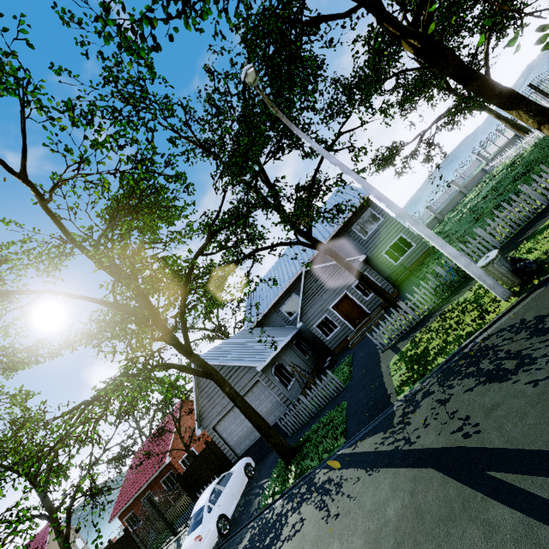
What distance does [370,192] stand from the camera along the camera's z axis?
26.8ft

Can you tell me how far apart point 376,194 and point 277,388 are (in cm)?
1215

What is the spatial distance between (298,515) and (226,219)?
13247 millimetres

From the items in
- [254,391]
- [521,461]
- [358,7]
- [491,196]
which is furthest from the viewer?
[491,196]

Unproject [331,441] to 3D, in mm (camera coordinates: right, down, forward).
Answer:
(1932, 5651, 9297)

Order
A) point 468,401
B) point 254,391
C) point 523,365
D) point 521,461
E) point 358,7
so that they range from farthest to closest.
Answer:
point 254,391, point 358,7, point 468,401, point 523,365, point 521,461

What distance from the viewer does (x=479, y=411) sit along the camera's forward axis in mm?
5199

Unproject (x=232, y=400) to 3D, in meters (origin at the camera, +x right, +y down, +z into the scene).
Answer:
(-1.79, 5.29, 11.55)

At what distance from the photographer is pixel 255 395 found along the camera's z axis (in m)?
16.5

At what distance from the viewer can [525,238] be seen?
9.15 m

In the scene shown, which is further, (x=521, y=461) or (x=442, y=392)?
(x=442, y=392)

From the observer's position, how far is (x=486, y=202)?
1791cm

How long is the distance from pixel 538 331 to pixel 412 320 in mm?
6080

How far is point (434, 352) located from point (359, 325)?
35.3ft

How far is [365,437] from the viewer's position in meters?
7.96

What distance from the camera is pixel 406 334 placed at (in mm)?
11461

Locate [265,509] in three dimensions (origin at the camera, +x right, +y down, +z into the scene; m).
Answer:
(-0.32, 8.38, 9.77)

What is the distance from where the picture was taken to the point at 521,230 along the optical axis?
990 centimetres

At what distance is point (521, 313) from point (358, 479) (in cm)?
553

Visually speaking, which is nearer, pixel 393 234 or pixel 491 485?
pixel 491 485

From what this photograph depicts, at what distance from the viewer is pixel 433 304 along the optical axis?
1125cm

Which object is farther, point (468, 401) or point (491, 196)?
point (491, 196)

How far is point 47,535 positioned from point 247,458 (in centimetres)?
4212
